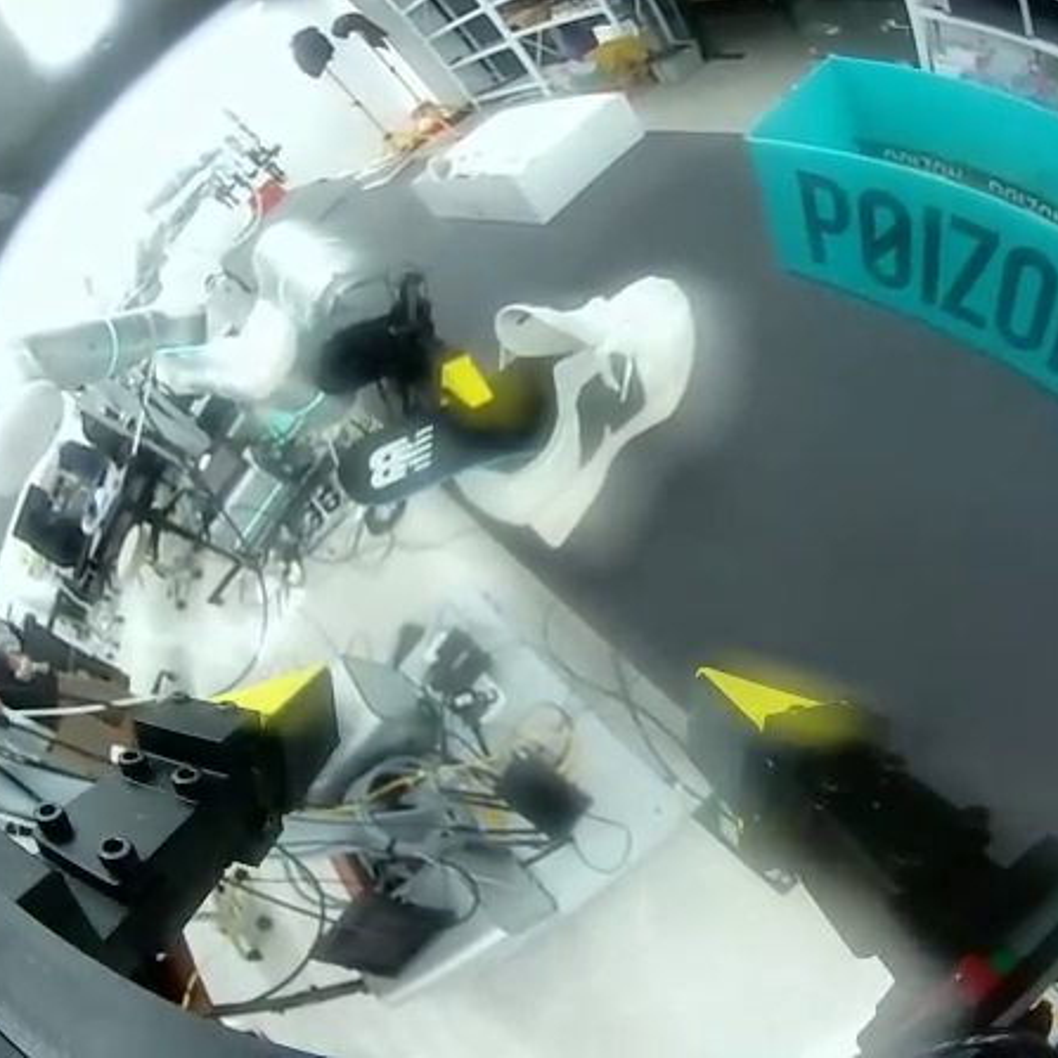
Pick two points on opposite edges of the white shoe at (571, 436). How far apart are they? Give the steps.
Physical size: about 21.9 cm
Endpoints: (546, 541), (604, 299)
Size in the image = sqrt((604 - 546)^2 + (541 - 299)^2) = 249 px
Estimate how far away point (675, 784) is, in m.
0.880
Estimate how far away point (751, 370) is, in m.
0.408
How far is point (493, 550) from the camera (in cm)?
145.3
